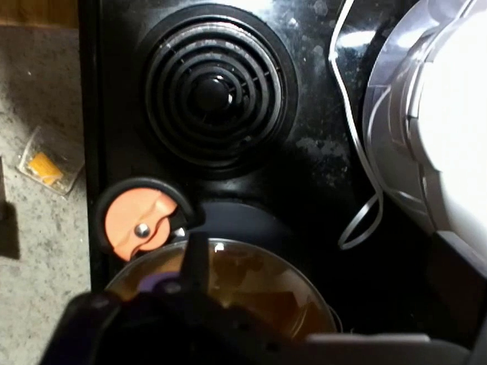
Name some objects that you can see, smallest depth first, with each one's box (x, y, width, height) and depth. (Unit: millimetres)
- orange pizza cutter: [95, 178, 104, 83]; 318 mm
- black stove: [80, 0, 345, 332]; 444 mm
- small clear plastic container: [18, 126, 66, 70]; 511 mm

